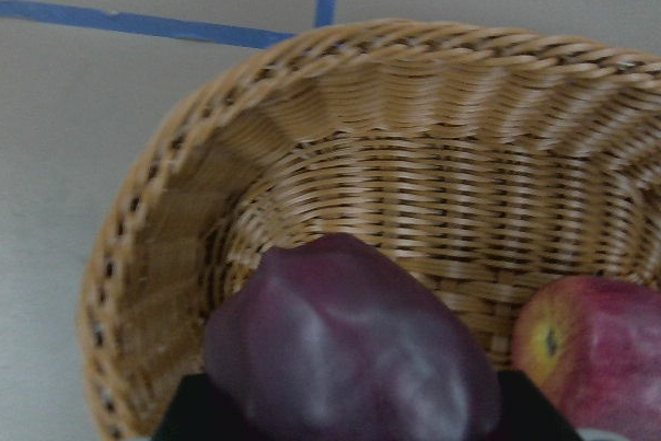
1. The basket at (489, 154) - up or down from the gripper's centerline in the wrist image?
Up
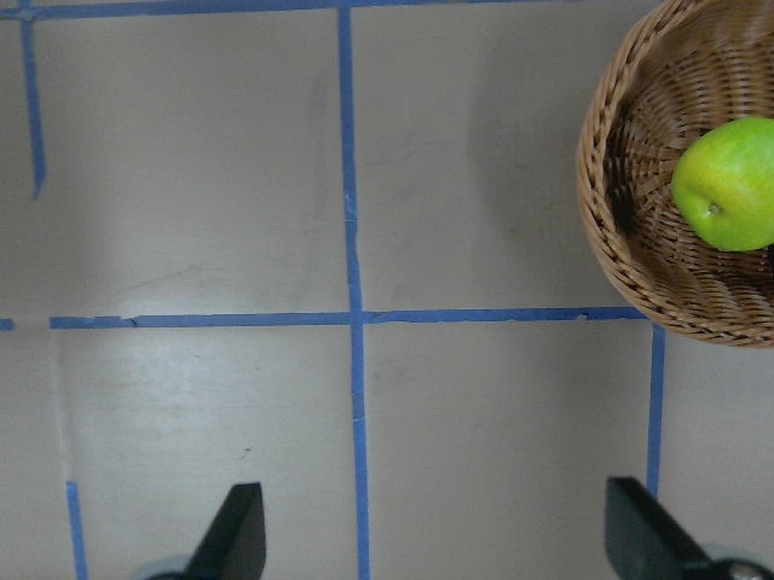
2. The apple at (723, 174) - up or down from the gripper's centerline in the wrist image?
Up
